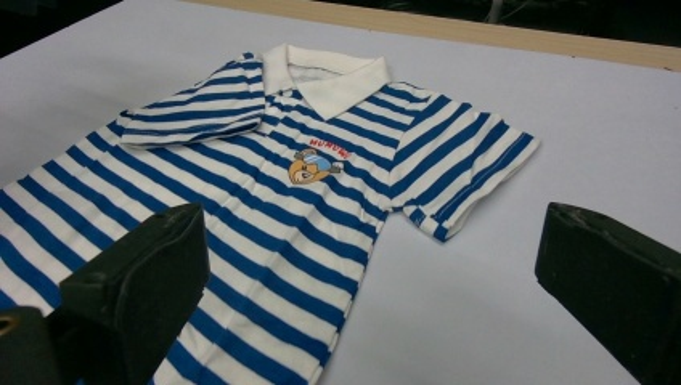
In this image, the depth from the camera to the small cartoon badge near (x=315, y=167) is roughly 9.9 inches.
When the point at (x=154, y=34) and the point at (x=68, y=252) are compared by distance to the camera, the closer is the point at (x=68, y=252).
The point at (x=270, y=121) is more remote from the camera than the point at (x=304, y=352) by 4.7 inches.
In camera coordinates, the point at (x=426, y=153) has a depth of 9.8 inches.
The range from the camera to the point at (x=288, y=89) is 12.1 inches.
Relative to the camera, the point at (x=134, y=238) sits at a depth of 2.6 inches.
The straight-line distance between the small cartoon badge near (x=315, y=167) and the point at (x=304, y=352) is 5.0 inches.
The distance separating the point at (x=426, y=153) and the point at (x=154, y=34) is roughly 15.2 inches.
